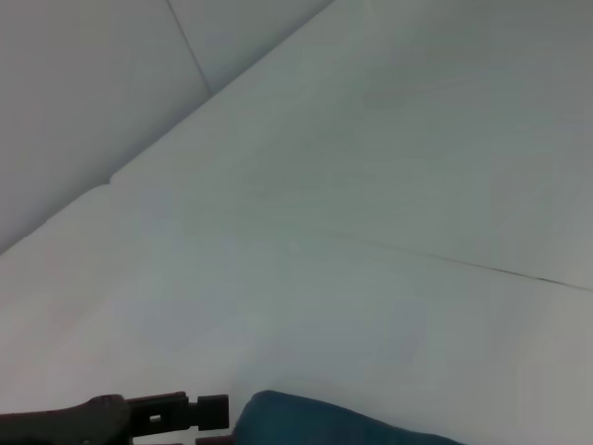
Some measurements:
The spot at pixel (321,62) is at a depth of 85.7 centimeters.
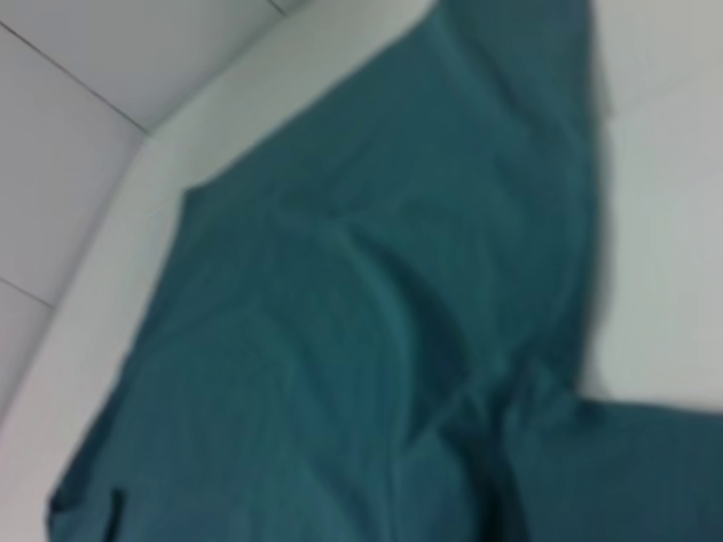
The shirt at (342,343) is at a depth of 44.5 centimeters.
